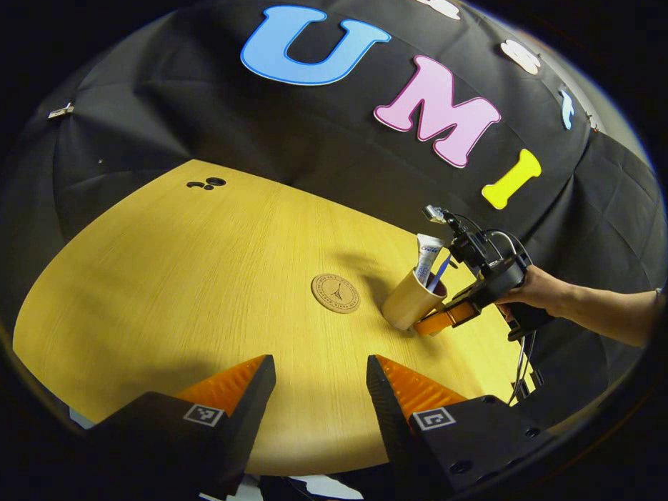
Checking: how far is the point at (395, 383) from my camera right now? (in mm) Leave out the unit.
105
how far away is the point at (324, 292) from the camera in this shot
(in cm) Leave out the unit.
36.1
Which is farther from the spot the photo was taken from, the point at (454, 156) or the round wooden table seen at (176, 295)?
point at (454, 156)
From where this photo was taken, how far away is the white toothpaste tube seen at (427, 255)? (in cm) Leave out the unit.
35.3
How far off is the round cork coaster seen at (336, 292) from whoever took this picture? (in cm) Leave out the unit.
37.5
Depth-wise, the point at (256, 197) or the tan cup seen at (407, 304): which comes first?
tan cup seen at (407, 304)
